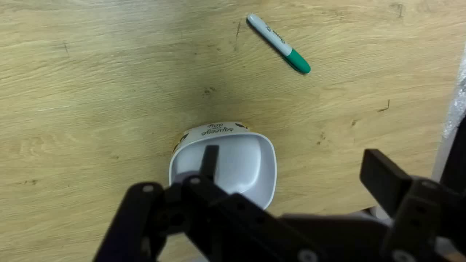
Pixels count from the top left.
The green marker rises 2.0 cm from the table.
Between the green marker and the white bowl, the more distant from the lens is the white bowl.
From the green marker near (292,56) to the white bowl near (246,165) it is 20.7 cm.
